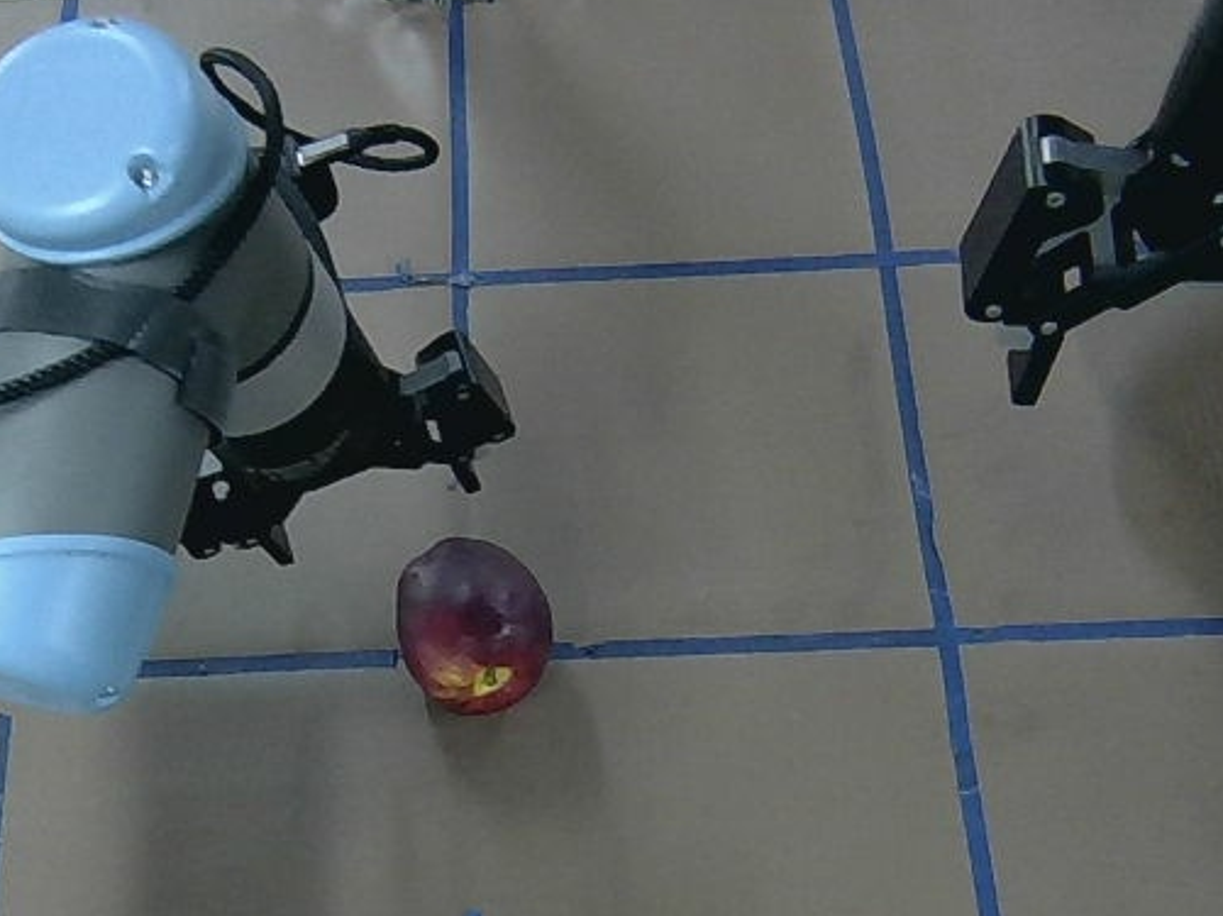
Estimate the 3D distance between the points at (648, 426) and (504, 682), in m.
0.191
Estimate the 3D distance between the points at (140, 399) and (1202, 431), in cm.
65.4
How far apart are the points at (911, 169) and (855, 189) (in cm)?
3.4
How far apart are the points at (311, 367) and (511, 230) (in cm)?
43.1
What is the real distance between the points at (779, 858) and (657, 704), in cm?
9.9
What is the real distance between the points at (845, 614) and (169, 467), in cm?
48.0
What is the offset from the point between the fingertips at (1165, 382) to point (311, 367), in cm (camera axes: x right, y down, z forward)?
-28.1, -1.3, 4.5
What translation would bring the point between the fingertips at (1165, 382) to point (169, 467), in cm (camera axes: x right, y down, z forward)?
-31.6, 3.5, -5.5
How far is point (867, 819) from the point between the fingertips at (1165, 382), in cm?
32.8
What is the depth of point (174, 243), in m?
0.495
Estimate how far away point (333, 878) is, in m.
0.837
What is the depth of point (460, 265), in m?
0.987
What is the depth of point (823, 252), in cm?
98.0
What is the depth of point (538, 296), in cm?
97.8
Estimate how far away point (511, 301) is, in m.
0.977
